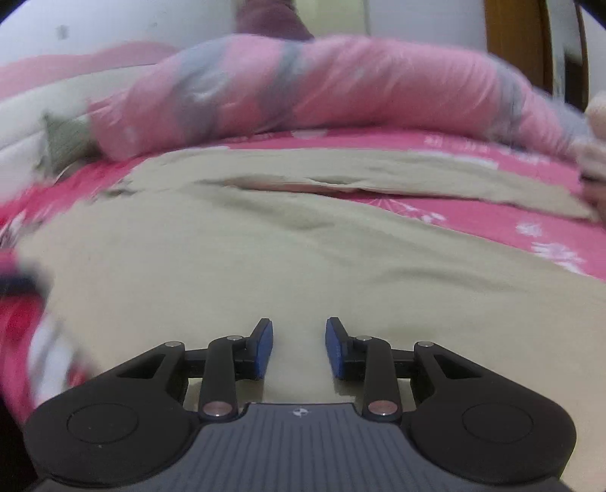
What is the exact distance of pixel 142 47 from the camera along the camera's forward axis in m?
0.97

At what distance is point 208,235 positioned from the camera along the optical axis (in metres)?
0.23

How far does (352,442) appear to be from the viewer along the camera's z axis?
0.05 meters

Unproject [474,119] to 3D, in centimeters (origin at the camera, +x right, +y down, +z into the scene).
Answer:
(45.3, -37.5, 58.4)

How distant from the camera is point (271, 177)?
1.055 ft

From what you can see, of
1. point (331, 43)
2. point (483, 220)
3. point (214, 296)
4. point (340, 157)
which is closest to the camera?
point (214, 296)

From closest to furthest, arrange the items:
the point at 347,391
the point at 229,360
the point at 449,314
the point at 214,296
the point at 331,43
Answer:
1. the point at 229,360
2. the point at 347,391
3. the point at 449,314
4. the point at 214,296
5. the point at 331,43

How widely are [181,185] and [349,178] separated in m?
0.21

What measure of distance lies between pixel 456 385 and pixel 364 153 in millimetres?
444

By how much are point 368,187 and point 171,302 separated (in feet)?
0.80

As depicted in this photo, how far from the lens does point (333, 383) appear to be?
111 millimetres

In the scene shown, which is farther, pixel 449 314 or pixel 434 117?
pixel 434 117

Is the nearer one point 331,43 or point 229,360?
point 229,360

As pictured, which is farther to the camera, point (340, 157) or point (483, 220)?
point (340, 157)

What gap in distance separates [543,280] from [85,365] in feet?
1.04

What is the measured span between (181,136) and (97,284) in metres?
0.63

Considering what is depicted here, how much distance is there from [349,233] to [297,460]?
7.39 inches

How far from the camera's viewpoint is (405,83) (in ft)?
1.79

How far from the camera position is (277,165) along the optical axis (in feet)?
1.23

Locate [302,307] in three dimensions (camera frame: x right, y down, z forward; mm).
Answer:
(-1, 24, 149)

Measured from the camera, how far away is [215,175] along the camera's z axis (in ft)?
1.11

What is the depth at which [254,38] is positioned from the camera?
0.58 m

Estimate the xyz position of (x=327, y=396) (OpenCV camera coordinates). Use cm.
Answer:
(0.9, 5.5, 10.6)
